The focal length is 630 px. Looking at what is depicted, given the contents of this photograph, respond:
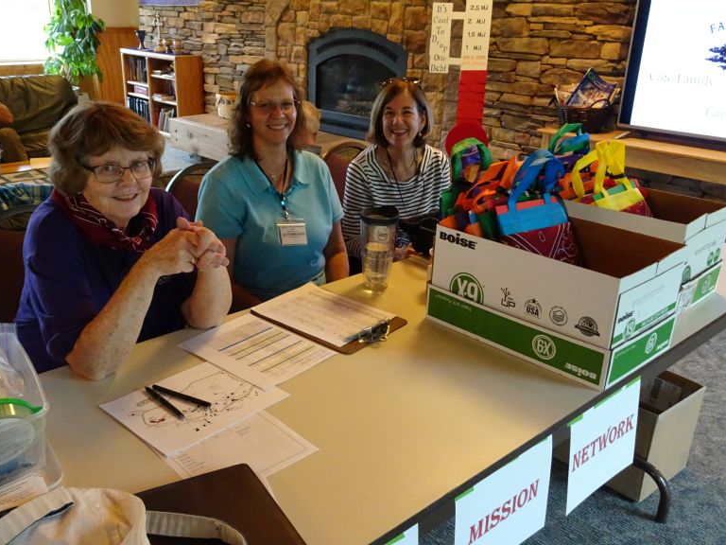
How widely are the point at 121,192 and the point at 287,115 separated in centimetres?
71

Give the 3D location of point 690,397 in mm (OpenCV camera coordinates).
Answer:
(955, 366, 1905)

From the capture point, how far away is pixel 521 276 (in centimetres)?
122

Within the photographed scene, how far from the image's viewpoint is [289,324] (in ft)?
4.56

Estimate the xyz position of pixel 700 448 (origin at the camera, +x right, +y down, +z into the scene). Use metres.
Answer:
(1.14, 0.59, 2.20)

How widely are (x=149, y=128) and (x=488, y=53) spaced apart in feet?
9.66

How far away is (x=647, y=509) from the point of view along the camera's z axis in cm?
191

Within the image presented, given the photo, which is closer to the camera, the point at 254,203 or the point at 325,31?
the point at 254,203

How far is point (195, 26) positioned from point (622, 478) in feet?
20.0

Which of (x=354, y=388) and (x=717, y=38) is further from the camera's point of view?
(x=717, y=38)

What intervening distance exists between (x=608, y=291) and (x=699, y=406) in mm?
1112

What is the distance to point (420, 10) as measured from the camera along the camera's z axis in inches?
171

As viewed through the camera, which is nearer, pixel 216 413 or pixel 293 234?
pixel 216 413

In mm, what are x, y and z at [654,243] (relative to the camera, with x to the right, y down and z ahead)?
(598, -59, 1335)

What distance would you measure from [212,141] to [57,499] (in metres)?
5.44

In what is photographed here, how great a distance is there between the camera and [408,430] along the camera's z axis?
1.03m

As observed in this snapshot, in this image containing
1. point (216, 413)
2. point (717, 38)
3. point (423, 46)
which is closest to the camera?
point (216, 413)

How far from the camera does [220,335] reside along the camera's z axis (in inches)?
52.7

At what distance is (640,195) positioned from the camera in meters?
1.55

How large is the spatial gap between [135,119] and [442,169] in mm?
1332

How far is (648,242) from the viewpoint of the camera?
135cm

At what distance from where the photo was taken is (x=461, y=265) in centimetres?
131

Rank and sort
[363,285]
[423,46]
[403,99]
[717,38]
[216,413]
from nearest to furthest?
1. [216,413]
2. [363,285]
3. [403,99]
4. [717,38]
5. [423,46]
